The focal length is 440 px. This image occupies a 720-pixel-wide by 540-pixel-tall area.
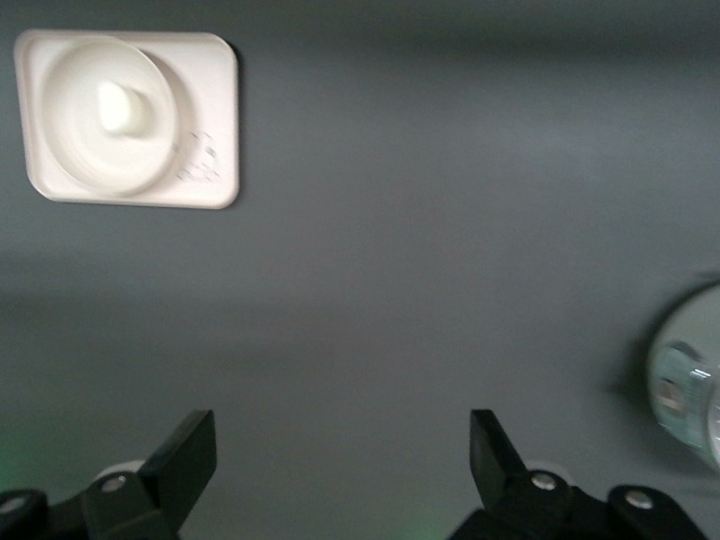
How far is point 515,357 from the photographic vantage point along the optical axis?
0.60 m

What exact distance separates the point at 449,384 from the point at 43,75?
702 millimetres

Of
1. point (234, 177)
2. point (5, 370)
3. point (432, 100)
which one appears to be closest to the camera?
point (432, 100)

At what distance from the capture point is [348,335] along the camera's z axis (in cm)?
62.2

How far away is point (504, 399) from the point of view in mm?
618

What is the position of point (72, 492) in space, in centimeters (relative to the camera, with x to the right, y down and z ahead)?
(-48.4, 36.8, 72.0)

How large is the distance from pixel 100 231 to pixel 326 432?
0.45 meters

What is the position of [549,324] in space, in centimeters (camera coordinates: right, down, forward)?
(25.4, 7.2, 59.1)

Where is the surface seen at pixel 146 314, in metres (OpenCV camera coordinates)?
(-0.322, 0.064, 0.645)

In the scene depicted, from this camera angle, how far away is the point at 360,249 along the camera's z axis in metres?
0.60

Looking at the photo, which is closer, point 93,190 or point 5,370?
point 93,190

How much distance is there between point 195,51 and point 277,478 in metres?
0.63

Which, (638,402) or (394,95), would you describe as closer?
(394,95)

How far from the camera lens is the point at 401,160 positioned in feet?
1.86

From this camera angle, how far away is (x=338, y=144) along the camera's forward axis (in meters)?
0.57

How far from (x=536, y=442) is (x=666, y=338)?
0.742 ft

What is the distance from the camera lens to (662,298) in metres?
0.57

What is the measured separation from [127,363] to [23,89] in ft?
1.36

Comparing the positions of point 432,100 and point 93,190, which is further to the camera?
point 93,190

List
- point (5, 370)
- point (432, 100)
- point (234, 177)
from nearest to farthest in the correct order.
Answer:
point (432, 100), point (234, 177), point (5, 370)

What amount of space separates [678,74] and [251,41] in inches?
20.82

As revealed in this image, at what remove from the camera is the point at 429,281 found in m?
0.60

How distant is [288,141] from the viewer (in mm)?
578
